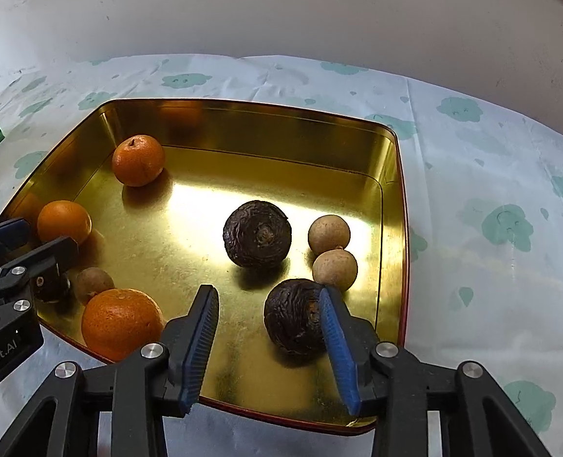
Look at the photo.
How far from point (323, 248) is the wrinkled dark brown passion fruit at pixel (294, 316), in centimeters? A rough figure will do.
5
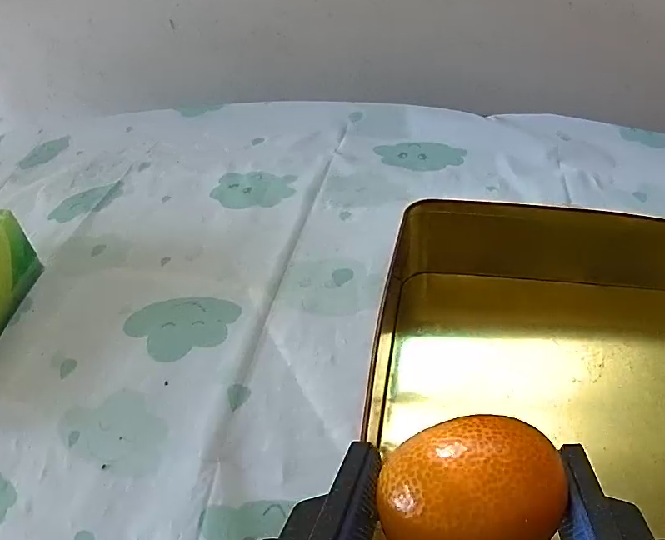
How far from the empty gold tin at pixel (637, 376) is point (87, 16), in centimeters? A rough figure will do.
73
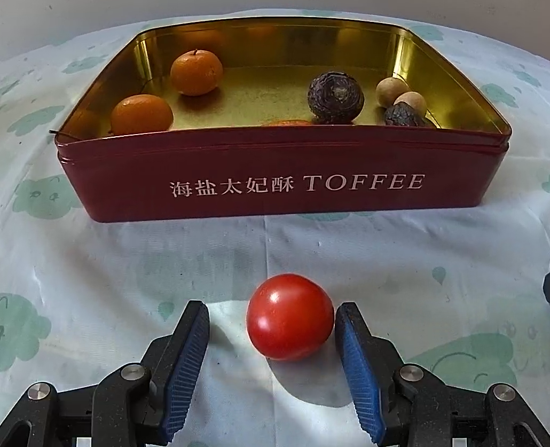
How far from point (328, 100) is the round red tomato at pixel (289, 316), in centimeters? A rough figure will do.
15
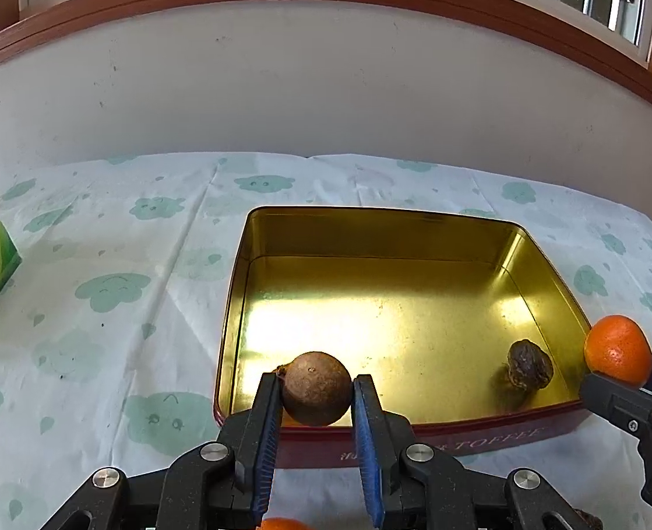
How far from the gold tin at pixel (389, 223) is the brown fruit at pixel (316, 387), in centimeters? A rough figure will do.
20
